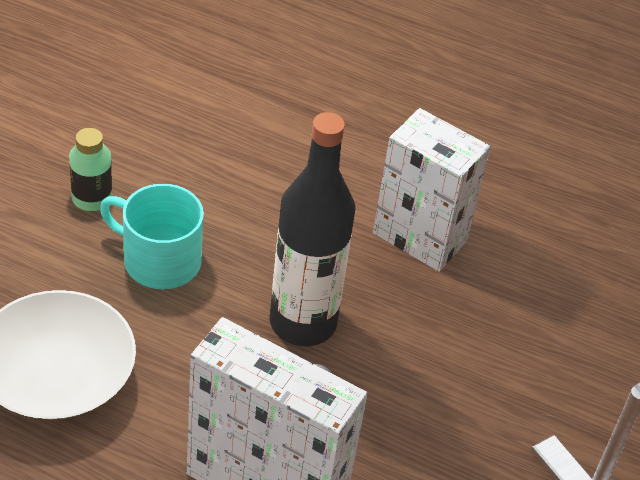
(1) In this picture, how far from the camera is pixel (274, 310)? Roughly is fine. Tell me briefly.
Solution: Roughly 5 ft.
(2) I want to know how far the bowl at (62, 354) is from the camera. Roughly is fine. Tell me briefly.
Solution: About 5 ft.
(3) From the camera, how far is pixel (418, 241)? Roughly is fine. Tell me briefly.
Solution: Maybe 5 ft.
